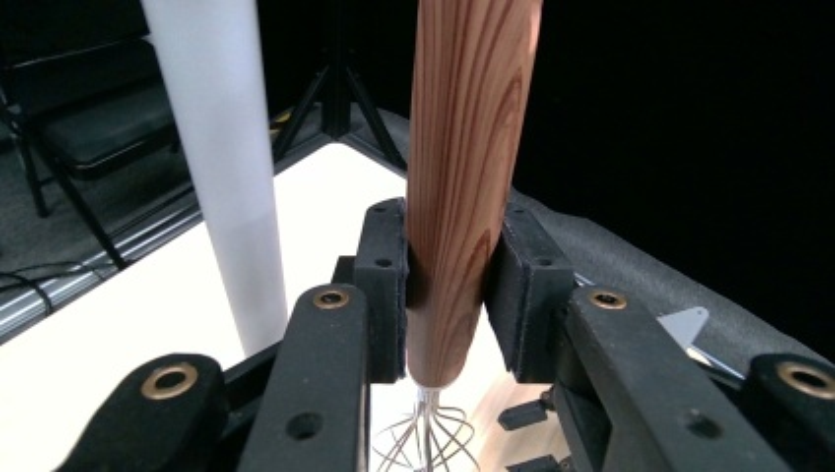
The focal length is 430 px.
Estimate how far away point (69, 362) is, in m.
0.393
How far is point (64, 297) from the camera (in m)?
1.076
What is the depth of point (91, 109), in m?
0.926
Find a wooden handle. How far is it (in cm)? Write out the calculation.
Location: (469, 177)
Edges: (407, 187), (506, 195)
Size in pixels = sqrt((506 - 407)^2 + (195 - 187)^2) = 99 px
Physical size ≈ 2.0 cm
Distance from the camera = focal length * physical size / size in pixels = 430 * 2.0 / 99 = 8.7 cm
